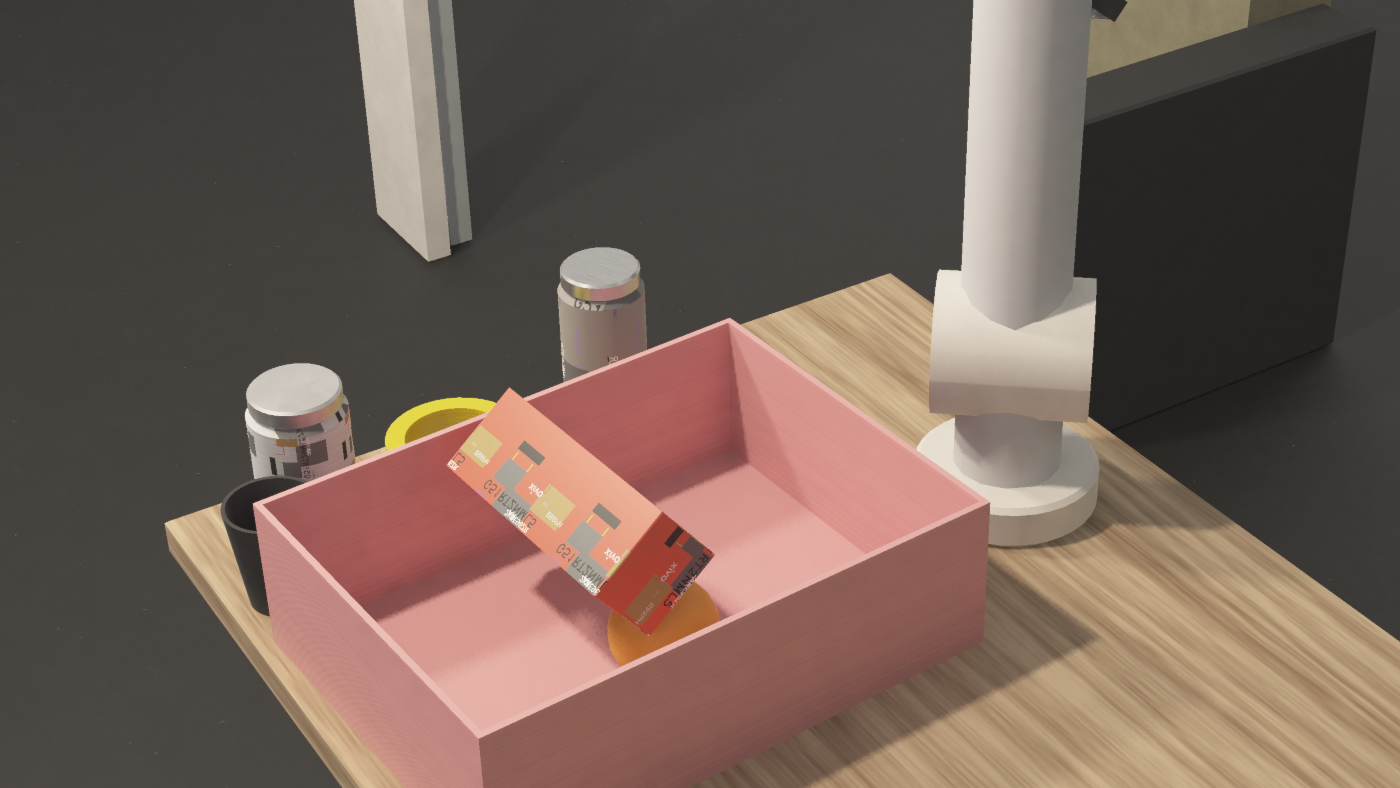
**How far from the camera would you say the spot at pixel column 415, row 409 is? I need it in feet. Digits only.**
6.2

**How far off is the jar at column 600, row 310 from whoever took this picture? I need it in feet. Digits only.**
6.1

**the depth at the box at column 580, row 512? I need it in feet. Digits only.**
5.3

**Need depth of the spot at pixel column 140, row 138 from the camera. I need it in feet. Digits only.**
12.5

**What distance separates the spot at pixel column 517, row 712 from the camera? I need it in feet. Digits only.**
5.4

